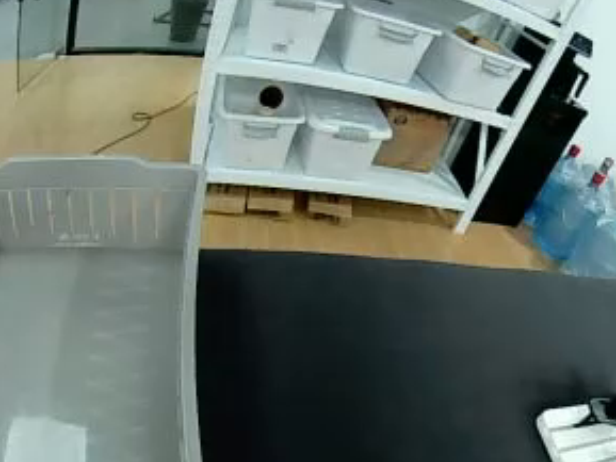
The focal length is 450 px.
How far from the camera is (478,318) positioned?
392 millimetres

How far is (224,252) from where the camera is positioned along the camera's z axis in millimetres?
400

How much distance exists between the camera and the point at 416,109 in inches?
67.23

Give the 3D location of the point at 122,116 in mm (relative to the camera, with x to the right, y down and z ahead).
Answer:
(-1005, -627, 2189)

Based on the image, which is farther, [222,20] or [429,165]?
[429,165]

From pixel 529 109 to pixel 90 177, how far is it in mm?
1592

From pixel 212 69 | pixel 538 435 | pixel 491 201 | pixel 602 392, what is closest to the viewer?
pixel 538 435

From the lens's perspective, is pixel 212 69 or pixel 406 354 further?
pixel 212 69

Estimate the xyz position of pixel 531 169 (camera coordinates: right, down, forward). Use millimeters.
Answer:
(967, -307, 1813)

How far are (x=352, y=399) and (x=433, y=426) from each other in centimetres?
6.3

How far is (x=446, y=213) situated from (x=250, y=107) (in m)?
1.05

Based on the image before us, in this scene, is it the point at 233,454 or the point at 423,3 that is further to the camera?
the point at 423,3

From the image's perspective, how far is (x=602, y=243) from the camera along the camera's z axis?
1.57m

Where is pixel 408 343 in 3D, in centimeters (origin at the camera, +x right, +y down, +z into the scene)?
(8.1, 9.2, 35.2)

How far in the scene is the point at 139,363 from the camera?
0.964 ft

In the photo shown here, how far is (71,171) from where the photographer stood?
1.131ft

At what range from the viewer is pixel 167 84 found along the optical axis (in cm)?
257.5

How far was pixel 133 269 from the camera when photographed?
0.36 m

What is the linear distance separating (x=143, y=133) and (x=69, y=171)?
189.7 cm

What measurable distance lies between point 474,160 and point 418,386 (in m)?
1.74

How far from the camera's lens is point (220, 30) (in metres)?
1.30

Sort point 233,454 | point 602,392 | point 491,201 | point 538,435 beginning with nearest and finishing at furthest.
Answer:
point 233,454, point 538,435, point 602,392, point 491,201

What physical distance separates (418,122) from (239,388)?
1.61 metres
